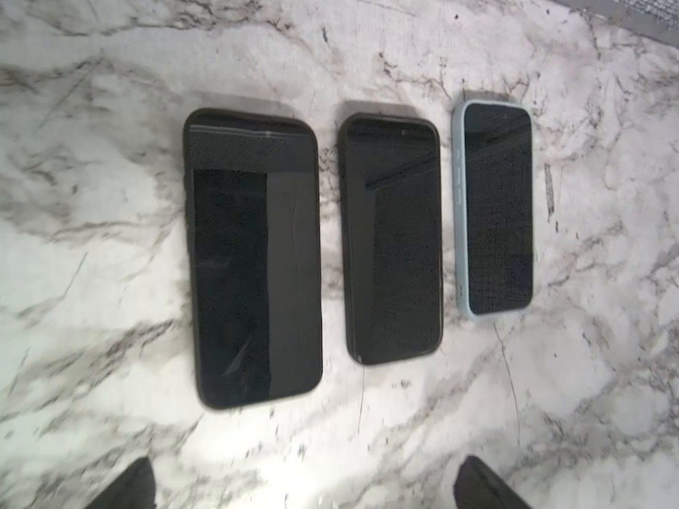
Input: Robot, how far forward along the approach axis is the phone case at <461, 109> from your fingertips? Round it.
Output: 21 cm
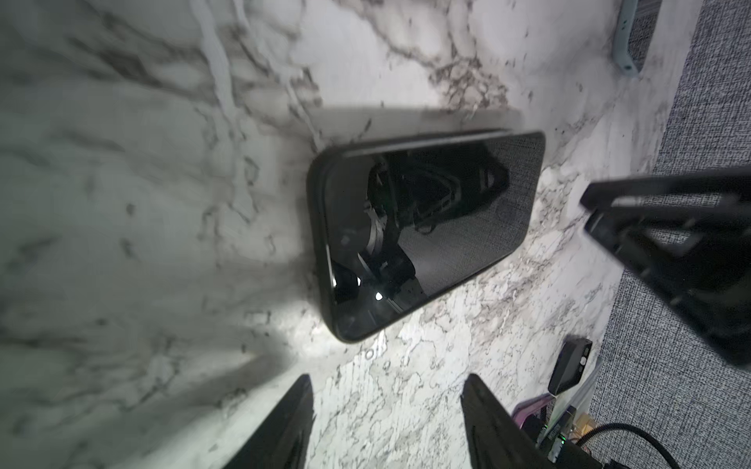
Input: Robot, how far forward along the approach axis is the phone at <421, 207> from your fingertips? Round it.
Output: 4 cm
